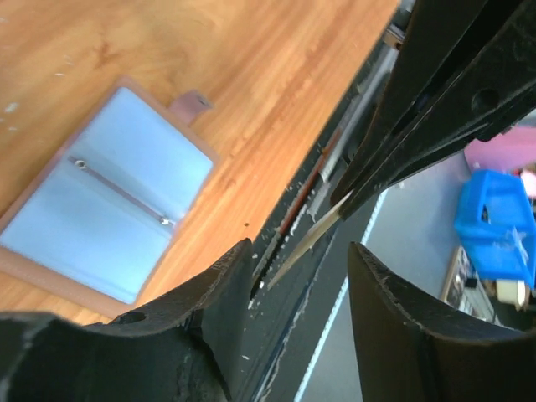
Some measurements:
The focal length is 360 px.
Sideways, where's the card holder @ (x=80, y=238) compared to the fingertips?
5.9 in to the left
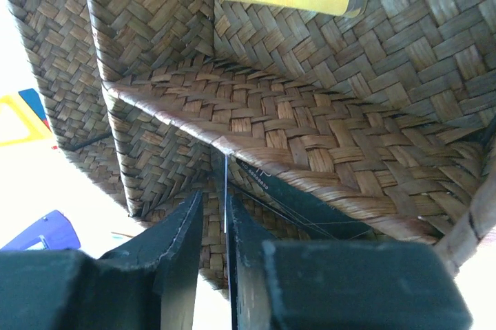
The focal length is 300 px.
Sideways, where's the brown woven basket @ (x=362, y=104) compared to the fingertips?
2.7 in to the right
